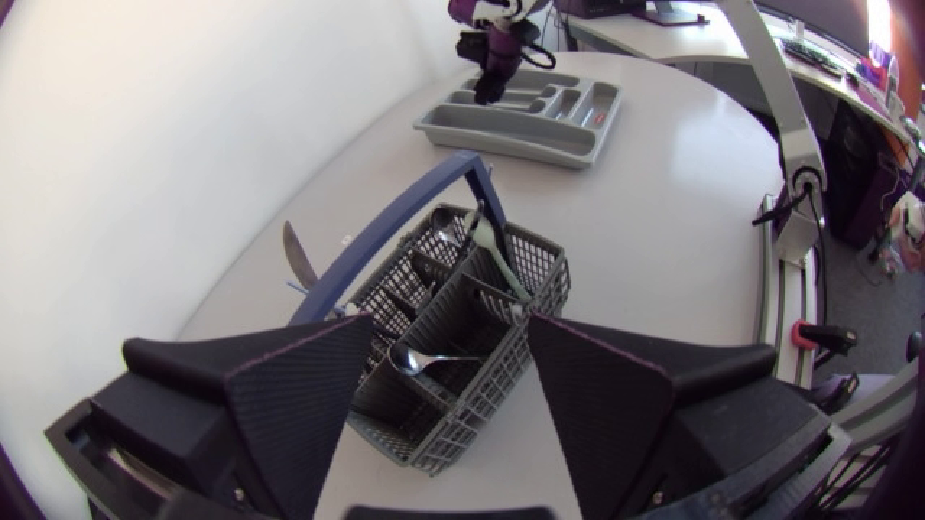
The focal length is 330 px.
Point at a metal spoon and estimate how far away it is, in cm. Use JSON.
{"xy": [441, 217], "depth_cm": 34.5}
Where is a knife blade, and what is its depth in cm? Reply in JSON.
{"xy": [299, 266], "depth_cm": 27.3}
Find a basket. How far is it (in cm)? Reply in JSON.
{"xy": [419, 416], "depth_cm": 31.3}
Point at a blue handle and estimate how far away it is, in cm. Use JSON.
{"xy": [464, 165], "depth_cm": 23.3}
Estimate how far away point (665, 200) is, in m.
0.402
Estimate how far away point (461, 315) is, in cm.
31.2
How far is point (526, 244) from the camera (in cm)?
30.5
